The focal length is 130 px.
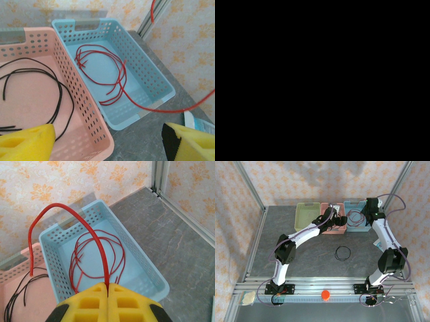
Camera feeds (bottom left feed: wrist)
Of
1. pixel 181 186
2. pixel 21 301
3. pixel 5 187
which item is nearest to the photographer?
pixel 5 187

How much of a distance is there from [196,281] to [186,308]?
0.222 feet

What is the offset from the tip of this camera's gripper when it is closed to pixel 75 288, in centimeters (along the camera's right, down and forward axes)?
(-9.2, 9.5, 26.4)

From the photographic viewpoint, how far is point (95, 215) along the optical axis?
0.411 metres

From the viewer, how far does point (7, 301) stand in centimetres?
38.6

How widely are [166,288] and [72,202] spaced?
33.1 cm

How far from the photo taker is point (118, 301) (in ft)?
0.229

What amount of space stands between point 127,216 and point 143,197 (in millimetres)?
95

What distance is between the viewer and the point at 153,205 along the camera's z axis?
427 millimetres

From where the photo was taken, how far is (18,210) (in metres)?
0.335

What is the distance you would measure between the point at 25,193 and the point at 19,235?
0.454 feet

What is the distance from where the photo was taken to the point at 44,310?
1.144 feet

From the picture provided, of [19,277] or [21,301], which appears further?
[19,277]

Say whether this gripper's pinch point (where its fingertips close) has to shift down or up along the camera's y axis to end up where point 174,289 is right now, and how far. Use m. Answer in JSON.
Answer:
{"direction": "down", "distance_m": 0.079}

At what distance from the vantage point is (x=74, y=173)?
333 millimetres

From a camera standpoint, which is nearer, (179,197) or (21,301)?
(21,301)

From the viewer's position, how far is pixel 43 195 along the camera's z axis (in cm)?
33.8

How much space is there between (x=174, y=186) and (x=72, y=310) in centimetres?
48.6

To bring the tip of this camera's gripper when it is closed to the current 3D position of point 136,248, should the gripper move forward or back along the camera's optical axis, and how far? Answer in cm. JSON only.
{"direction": "forward", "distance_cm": 20.1}

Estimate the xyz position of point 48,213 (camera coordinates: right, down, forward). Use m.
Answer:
(-0.177, -0.079, 0.383)

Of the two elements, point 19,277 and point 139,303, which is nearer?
point 139,303

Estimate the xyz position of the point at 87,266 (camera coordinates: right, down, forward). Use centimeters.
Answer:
(-6.1, 7.6, 37.8)

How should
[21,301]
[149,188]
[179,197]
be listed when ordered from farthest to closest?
[149,188], [179,197], [21,301]

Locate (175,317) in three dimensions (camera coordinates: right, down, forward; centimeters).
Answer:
(14.4, 16.6, 28.1)

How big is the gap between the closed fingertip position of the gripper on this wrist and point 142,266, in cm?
25.6

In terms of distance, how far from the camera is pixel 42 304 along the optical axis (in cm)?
35.8

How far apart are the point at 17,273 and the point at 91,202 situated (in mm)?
322
